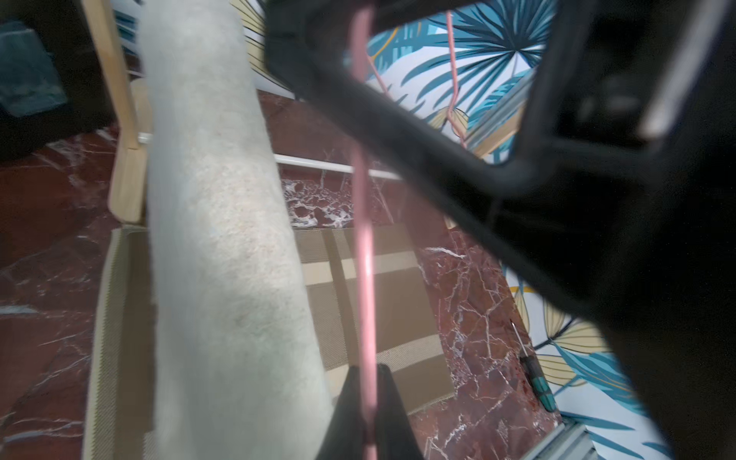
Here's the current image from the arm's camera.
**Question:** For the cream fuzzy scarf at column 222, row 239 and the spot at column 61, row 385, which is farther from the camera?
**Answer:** The spot at column 61, row 385.

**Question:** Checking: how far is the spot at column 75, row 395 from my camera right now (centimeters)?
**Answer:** 24.1cm.

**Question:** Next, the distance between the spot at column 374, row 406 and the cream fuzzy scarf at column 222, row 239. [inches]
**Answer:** 4.4in.

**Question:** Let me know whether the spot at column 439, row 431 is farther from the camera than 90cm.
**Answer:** No.

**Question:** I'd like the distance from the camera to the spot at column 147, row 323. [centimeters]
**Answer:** 27.9cm.

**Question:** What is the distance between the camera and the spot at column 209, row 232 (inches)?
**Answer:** 5.5in.

